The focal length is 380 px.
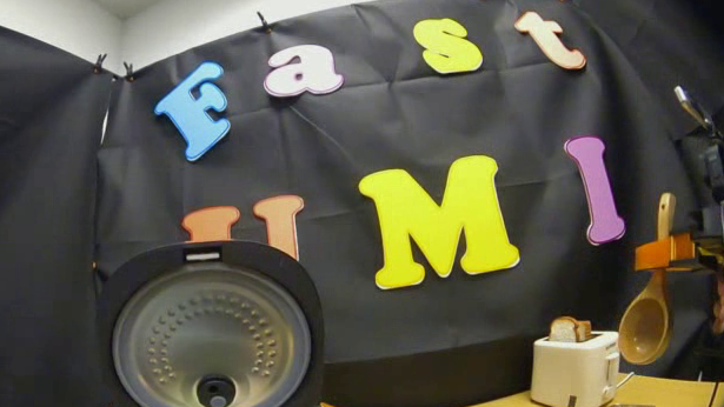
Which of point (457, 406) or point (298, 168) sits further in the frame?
point (298, 168)

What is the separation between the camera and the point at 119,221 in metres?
0.896

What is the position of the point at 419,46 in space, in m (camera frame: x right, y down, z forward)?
(0.203, -0.498, 0.978)

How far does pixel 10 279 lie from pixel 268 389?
78.3cm

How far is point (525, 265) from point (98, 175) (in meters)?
1.230

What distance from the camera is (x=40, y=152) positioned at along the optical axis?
0.753m

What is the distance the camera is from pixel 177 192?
3.156 ft

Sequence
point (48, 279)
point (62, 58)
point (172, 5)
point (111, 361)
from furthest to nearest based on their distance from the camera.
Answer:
point (172, 5) > point (62, 58) > point (48, 279) > point (111, 361)

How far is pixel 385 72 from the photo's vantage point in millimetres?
974

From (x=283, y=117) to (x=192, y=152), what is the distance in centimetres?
29.4

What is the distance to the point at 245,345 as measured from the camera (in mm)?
320

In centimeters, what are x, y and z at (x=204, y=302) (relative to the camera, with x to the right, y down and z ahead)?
(-14.0, 10.2, 30.3)

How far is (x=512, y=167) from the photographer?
2.795 ft

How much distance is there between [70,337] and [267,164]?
2.482ft

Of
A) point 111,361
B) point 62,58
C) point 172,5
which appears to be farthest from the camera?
point 172,5

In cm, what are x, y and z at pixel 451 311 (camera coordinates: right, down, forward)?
(21.0, 25.0, 77.9)

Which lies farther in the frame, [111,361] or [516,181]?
[516,181]

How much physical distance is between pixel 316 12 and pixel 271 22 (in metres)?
0.159

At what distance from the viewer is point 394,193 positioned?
86.7 centimetres

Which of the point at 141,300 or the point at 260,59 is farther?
the point at 260,59

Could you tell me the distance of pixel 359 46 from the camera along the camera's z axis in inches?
40.12

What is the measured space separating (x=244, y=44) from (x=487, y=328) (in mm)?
1152

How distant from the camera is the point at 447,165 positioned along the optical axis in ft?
2.858
